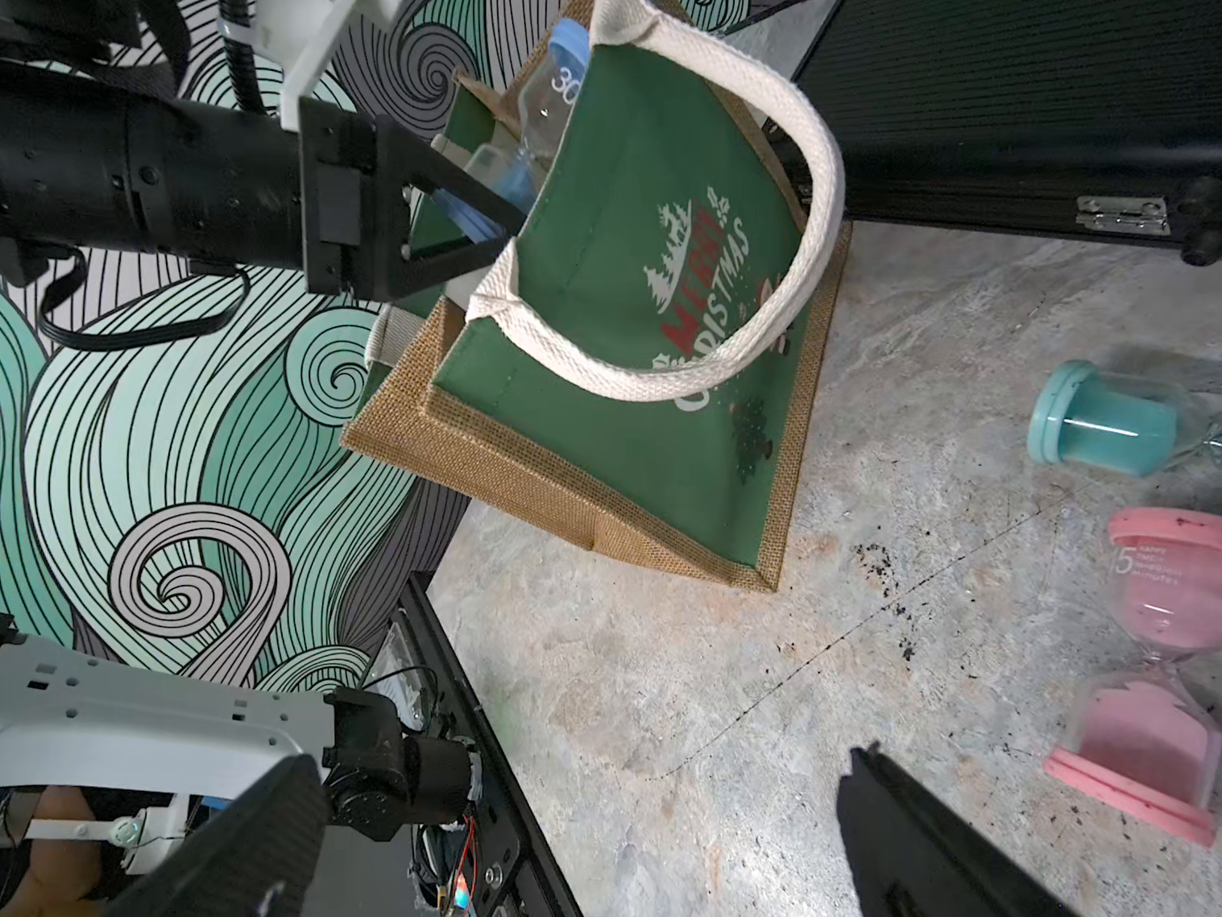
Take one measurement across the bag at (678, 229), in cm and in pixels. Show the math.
True span ≈ 29.9 cm
Edge pixels: (551, 531), (751, 60)
Apparent span = √((751 - 551)² + (531 - 60)²) = 512 px
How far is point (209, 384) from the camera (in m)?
0.577
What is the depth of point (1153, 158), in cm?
21.7
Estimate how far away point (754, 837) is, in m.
0.301
